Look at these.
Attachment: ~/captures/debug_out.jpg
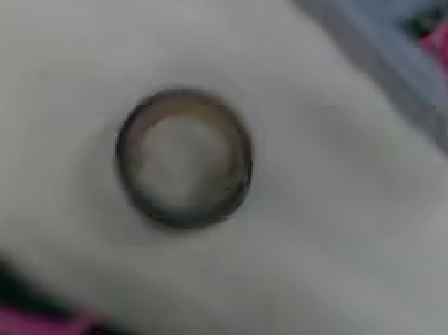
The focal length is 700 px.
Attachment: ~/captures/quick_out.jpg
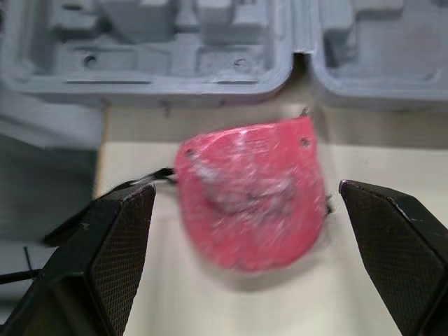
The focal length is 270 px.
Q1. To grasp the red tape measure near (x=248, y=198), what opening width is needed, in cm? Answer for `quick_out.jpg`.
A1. 6

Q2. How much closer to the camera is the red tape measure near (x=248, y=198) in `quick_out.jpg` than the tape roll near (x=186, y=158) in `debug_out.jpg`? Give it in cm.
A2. 11

